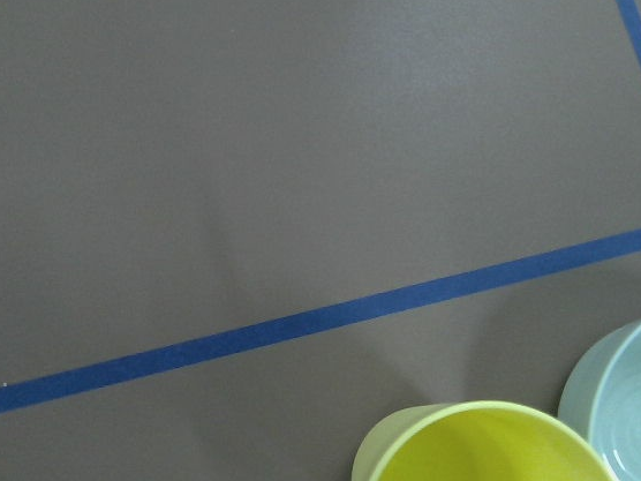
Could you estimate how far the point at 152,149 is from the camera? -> roughly 0.24 m
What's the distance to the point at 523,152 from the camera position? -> roughly 0.25 m
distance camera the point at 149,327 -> roughly 0.22 m
